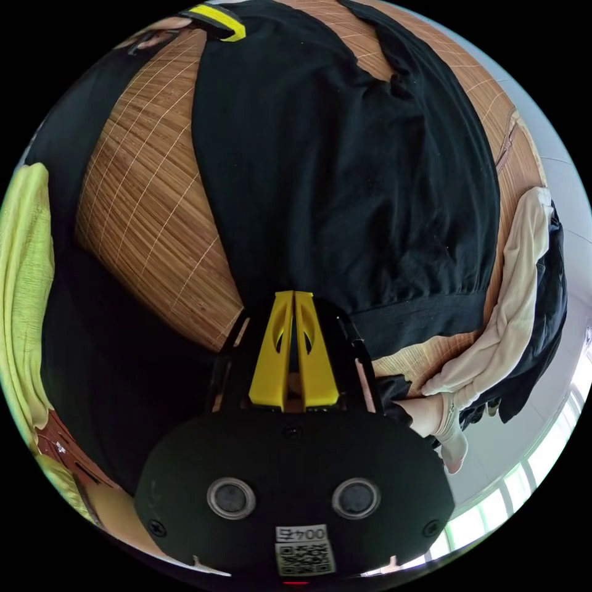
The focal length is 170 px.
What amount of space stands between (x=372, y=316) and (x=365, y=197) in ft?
0.499

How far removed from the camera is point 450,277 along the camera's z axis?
0.654ft

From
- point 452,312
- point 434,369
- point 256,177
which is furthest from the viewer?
point 434,369

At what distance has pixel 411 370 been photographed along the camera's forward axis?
319 mm

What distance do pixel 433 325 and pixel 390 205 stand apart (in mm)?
214

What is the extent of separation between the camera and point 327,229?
0.189 metres

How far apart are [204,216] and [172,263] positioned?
0.082 metres

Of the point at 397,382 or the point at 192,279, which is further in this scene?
the point at 397,382

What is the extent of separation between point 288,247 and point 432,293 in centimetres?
21.9

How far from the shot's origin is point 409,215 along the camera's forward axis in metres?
0.181

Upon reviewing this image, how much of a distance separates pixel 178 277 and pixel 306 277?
0.597ft

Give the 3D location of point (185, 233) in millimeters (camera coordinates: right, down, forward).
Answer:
(-149, -91, 190)

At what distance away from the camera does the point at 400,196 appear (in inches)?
6.78

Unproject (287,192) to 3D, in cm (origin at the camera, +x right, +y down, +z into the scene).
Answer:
(-1.2, -12.4, 17.4)

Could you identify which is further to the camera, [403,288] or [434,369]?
[434,369]

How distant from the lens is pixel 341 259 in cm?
20.1

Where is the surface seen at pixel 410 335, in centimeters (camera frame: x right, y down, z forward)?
(18.3, 5.5, 24.2)

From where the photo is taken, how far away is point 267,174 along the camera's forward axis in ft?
0.541

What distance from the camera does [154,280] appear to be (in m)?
0.212

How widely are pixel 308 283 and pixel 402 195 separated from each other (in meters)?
0.172

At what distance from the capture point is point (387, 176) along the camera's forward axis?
0.536 ft

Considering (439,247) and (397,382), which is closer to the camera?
(439,247)

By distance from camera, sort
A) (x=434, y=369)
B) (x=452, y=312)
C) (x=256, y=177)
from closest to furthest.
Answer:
(x=256, y=177), (x=452, y=312), (x=434, y=369)
